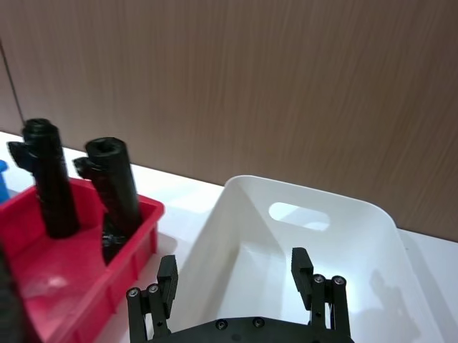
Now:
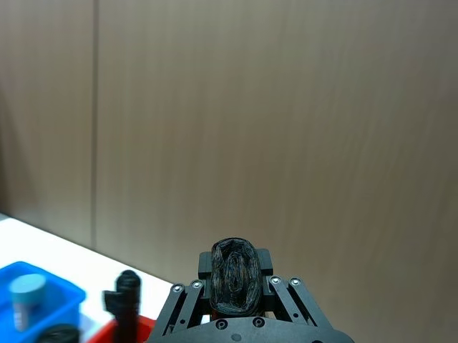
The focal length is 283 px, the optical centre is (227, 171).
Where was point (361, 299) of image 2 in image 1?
[318, 147]
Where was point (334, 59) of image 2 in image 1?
out of view
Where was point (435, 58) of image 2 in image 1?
out of view
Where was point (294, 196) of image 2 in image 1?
[243, 31]
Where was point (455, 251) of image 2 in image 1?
[420, 77]
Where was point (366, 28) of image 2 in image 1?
out of view
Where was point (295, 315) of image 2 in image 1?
on the gripper
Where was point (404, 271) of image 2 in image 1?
[365, 109]
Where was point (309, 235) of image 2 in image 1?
[263, 80]
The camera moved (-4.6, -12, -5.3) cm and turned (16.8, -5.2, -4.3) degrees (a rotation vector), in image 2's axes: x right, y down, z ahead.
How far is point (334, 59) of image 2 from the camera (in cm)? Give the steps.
Match in image 1: out of view, so can't triangulate
Estimated depth ~ 44.2 cm
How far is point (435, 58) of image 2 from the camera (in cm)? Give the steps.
Match in image 1: out of view, so can't triangulate
Estimated depth ~ 39.6 cm
